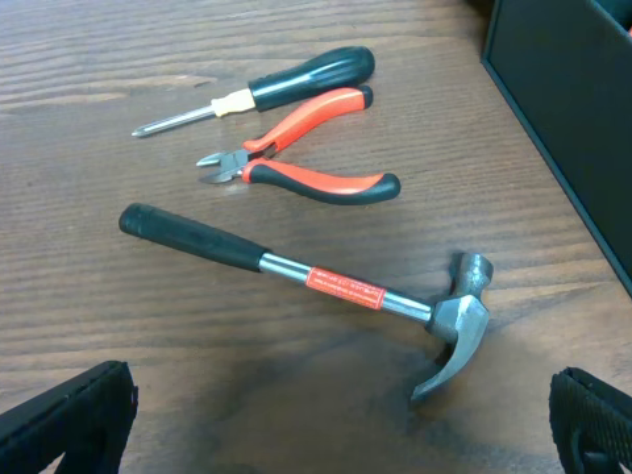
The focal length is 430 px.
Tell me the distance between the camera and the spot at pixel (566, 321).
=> 17.6 cm.
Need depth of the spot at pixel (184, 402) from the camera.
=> 18.2 cm.
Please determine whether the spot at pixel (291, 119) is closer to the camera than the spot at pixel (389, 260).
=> No.
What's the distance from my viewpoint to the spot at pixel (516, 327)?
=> 17.8 cm.
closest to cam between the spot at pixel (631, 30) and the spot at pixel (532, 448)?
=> The spot at pixel (532, 448).
